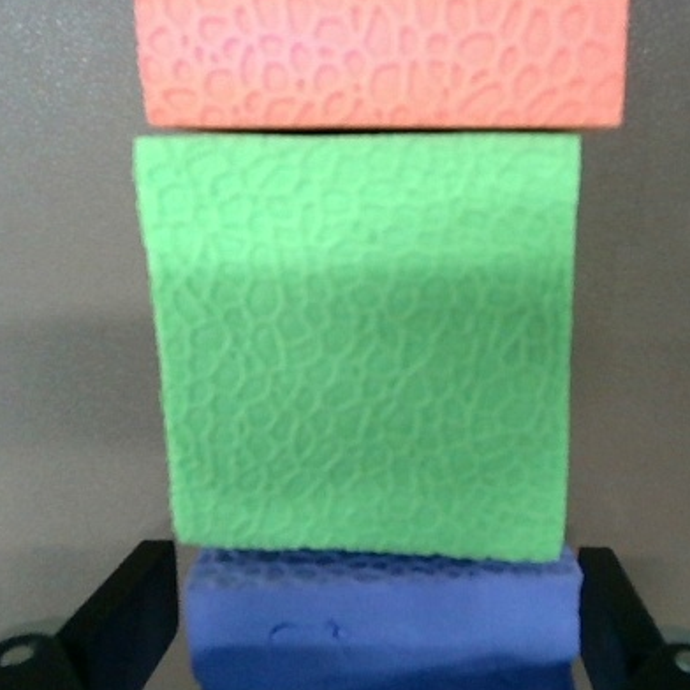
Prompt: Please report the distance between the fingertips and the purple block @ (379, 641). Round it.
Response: 6 centimeters

